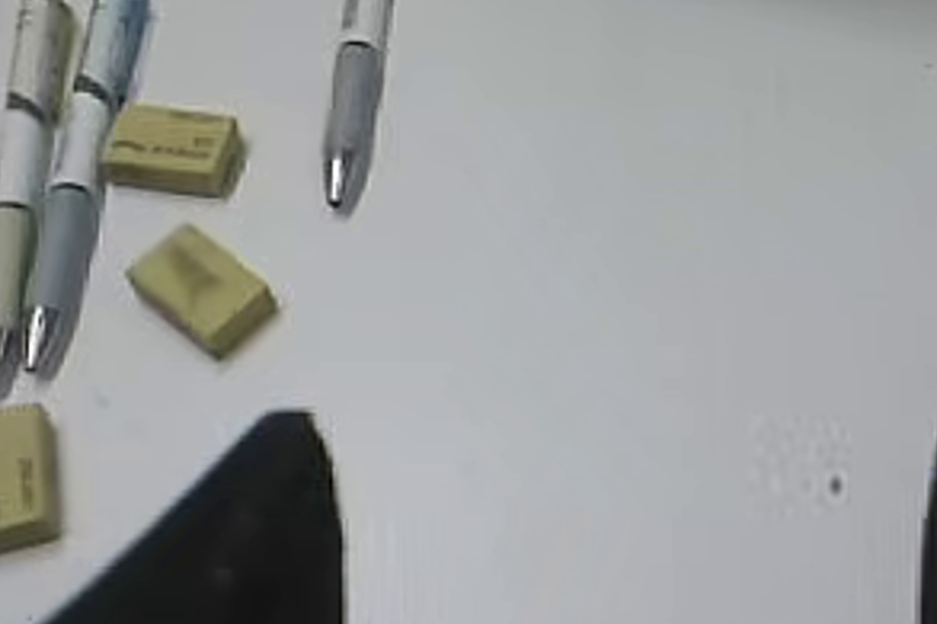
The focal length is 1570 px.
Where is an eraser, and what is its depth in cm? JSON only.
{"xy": [193, 280], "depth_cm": 39.2}
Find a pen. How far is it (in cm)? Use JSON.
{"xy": [116, 30], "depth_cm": 44.5}
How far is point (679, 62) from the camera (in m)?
0.45
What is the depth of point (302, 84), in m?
0.44
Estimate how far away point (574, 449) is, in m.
0.38
